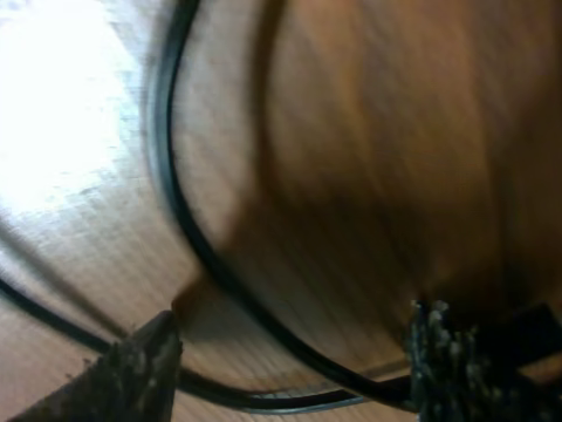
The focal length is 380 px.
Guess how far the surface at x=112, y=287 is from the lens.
I'd estimate 95 mm.
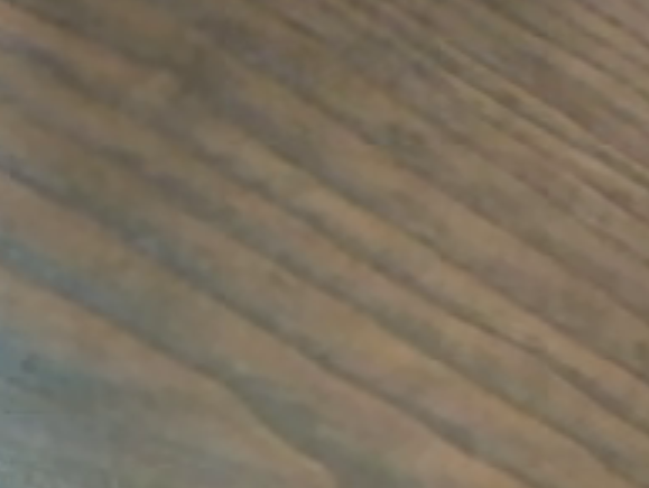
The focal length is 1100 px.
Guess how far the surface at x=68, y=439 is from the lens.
I'd estimate 224 mm.
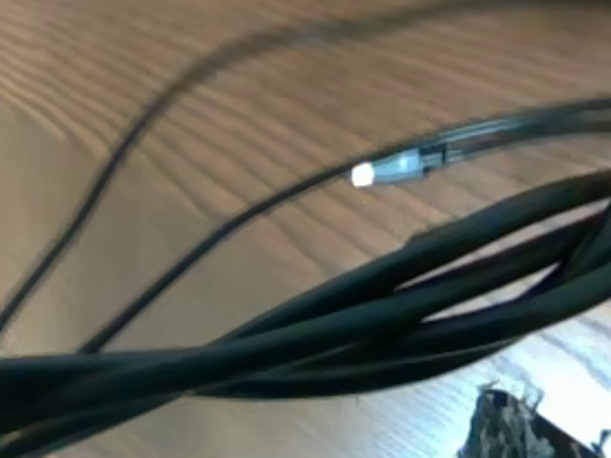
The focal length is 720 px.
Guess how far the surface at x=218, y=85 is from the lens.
I'd estimate 392 mm.
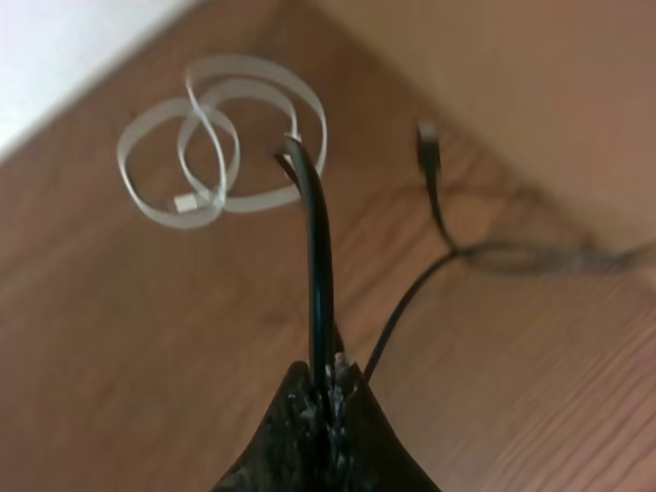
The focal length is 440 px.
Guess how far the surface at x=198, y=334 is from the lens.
I'd estimate 330 mm.
